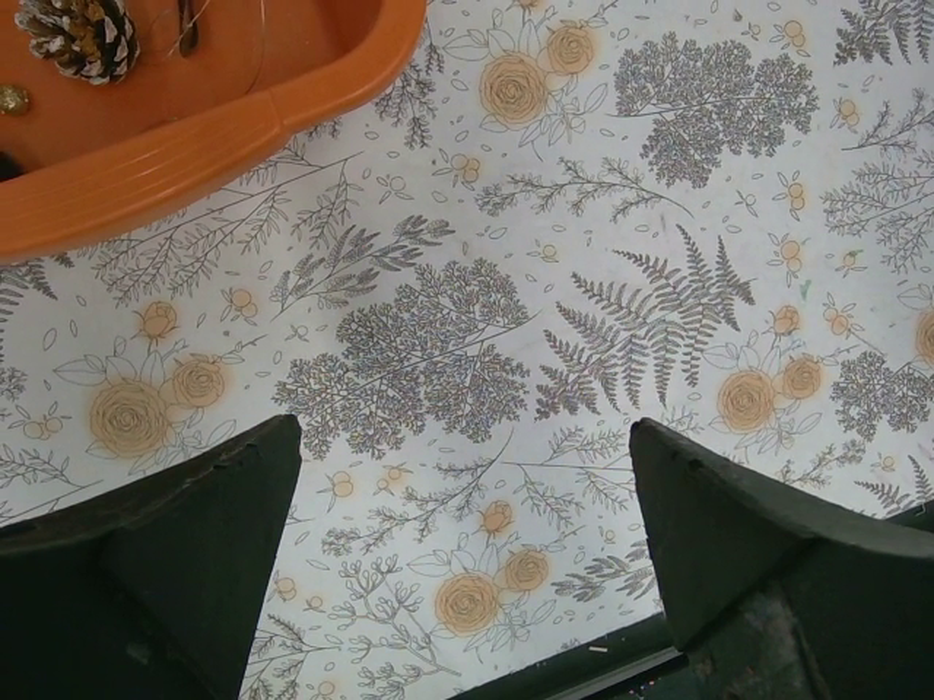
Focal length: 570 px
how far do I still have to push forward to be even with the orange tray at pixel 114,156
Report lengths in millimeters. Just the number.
95
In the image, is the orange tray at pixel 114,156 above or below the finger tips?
above
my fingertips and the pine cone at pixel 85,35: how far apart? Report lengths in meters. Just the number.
0.252
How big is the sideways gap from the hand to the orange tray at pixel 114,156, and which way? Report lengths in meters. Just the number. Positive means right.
-0.121
